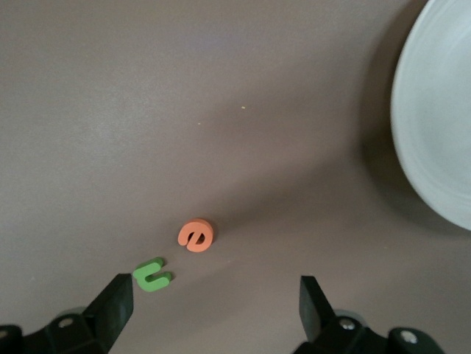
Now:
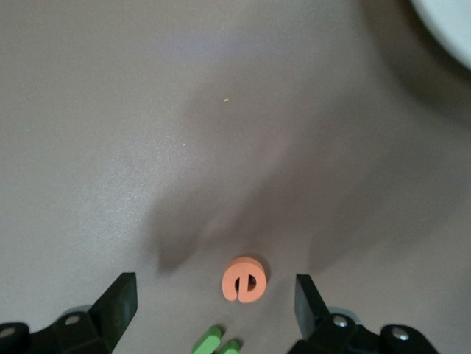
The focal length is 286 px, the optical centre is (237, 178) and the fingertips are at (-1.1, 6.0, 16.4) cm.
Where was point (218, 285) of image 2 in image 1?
[176, 231]
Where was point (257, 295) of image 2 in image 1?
[201, 249]
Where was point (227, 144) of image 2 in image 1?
[231, 140]
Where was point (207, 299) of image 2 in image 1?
[163, 237]
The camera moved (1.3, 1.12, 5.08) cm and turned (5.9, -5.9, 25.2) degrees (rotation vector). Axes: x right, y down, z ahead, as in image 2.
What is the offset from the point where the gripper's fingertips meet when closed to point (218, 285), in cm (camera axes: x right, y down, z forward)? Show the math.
In image 1: (176, 231)
Lens distortion: small
Without the rotation = (176, 231) rotated by (-5.9, 5.9, -25.2) degrees = (239, 276)
Shift in x = 239 - 218 = 21 px
Pixels from centre = 239 - 237 = 2 px
Depth = (focal length * move right - pixels from centre * move ahead) / shift = (286 * 1.3 - 2 * 5.08) / 21 = (371.8 - 10.16) / 21 = 361.64 / 21 = 17.2 cm
Right of the camera = (x - centre x) * depth / focal length = (218 - 237) * 17.2 / 286 = -1.1 cm
Down from the camera = (y - centre y) * depth / focal length = (285 - 178) * 17.2 / 286 = 6.4 cm
Offset = (right, down, depth) - fingertips = (-1.1, 6.4, 17.2) - (-1.1, 6.0, 16.4) = (0.0, 0.4, 0.8) cm
Is that point where the fingertips would close? maybe
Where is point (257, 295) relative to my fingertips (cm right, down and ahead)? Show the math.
In image 1: (201, 249)
Lens distortion: small
Without the rotation = (201, 249) rotated by (-5.9, 5.9, -25.2) degrees = (270, 283)
Shift in x = 270 - 257 = 13 px
Pixels from centre = 270 - 237 = 33 px
Depth = (focal length * move right - pixels from centre * move ahead) / shift = (286 * 1.3 - 33 * 5.08) / 13 = (371.8 - 167.64) / 13 = 204.16 / 13 = 15.7 cm
Right of the camera = (x - centre x) * depth / focal length = (257 - 237) * 15.7 / 286 = 1.1 cm
Down from the camera = (y - centre y) * depth / focal length = (295 - 178) * 15.7 / 286 = 6.4 cm
Offset = (right, down, depth) - fingertips = (1.1, 6.4, 15.7) - (-1.1, 6.0, 16.4) = (2.2, 0.4, -0.7) cm
Is that point where the fingertips would close? maybe
